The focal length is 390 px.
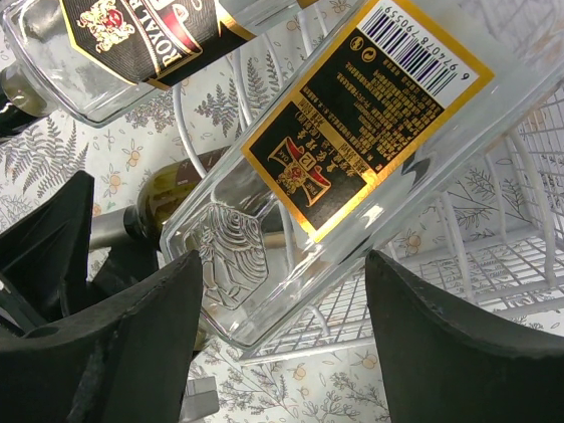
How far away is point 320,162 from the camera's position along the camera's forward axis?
0.138 meters

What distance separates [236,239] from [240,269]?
0.012m

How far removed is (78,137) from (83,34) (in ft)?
0.939

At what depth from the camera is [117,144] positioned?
400 mm

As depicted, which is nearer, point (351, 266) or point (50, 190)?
point (351, 266)

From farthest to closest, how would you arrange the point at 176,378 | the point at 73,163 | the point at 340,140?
the point at 73,163, the point at 340,140, the point at 176,378

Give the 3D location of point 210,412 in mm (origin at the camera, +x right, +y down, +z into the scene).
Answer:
(-46, 129, 251)

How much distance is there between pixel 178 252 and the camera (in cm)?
16.7

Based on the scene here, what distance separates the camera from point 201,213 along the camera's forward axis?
16.1cm

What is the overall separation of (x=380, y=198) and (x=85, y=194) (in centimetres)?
20.9

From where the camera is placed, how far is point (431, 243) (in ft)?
1.070

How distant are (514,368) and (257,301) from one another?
0.385 feet

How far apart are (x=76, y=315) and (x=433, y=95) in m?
0.118

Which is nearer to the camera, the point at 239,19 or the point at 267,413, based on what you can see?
the point at 239,19

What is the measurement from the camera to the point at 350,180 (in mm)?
135

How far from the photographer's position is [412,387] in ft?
0.306

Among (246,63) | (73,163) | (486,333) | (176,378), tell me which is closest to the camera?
(486,333)

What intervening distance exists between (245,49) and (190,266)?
27.2 centimetres

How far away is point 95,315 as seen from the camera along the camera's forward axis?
0.286 ft

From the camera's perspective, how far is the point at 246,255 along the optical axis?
0.514ft

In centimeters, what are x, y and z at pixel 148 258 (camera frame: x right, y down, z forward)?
(-10.9, 3.8, 32.1)

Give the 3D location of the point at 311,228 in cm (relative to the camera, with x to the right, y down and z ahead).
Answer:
(1.1, 0.6, 14.3)

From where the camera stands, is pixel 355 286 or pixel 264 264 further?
pixel 355 286
